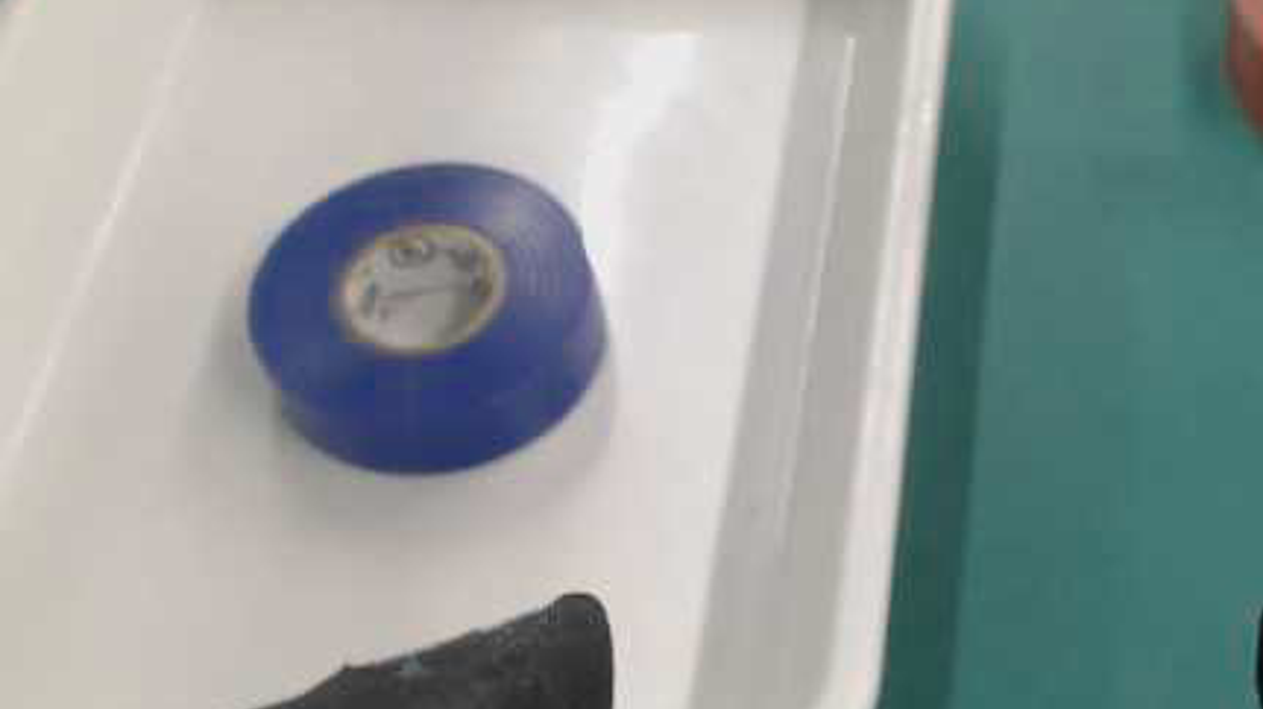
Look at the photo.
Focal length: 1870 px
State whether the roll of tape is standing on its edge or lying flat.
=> The roll of tape is lying flat.
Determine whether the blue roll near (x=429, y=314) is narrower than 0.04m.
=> no
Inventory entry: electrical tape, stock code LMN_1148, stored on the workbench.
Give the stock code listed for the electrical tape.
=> LMN_1148
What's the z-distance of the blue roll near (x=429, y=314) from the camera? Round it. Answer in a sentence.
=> From the look of it, the blue roll near (x=429, y=314) is 0.42m from the camera.
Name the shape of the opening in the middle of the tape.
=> round
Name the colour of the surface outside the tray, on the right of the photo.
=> teal green
